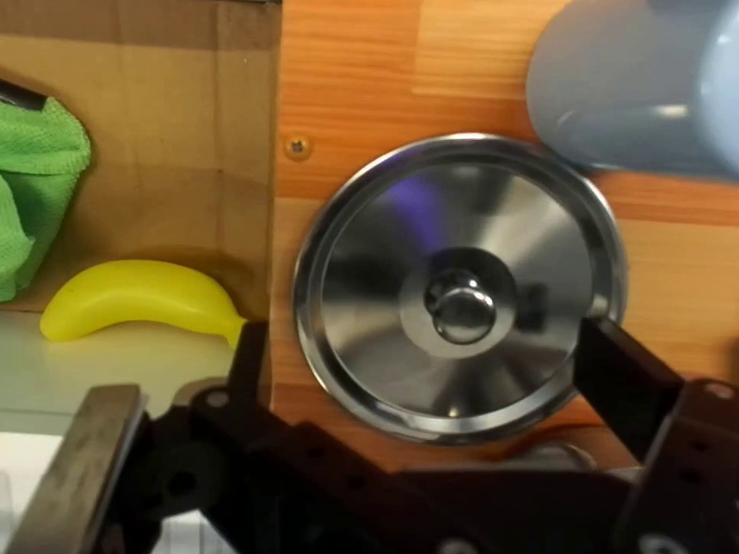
1. Guess how far the yellow banana seen at (142, 295) is from the lens.
25.6 centimeters
2. how far away is the upside-down blue cup seen at (630, 91) from the camera in this shot
11.1 centimeters
3. How much distance separates the camera from the point at (727, 328)?
18.4 centimeters
4. How far apart, point to point, are the silver lid seen at (392, 332) and the upside-down blue cup seen at (630, 91)?
9.4 centimeters
